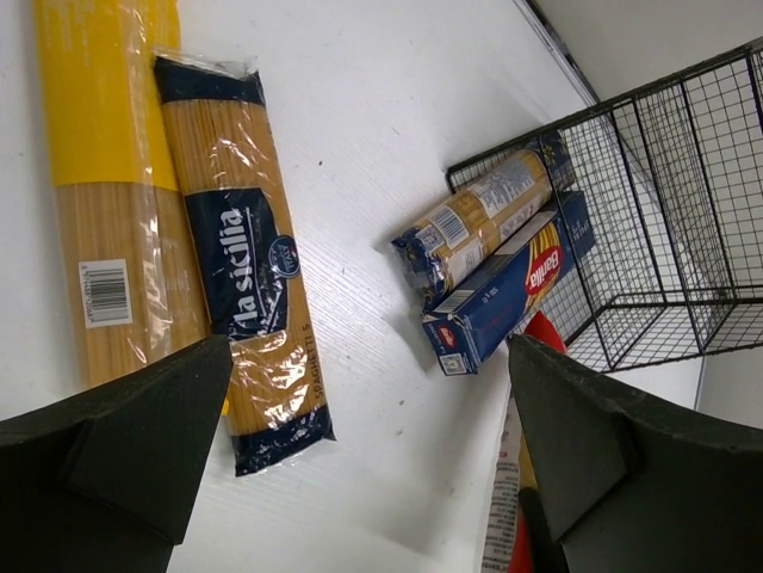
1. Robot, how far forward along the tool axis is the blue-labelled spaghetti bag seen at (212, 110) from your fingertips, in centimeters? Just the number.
20.5
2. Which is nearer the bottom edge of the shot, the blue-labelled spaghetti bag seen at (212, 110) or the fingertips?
the fingertips
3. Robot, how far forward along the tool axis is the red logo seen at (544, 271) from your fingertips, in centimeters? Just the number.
22.9
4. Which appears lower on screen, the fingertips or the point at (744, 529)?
the point at (744, 529)
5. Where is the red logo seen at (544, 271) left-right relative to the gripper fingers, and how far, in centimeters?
right by 16.6
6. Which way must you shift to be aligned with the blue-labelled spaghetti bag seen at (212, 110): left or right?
left
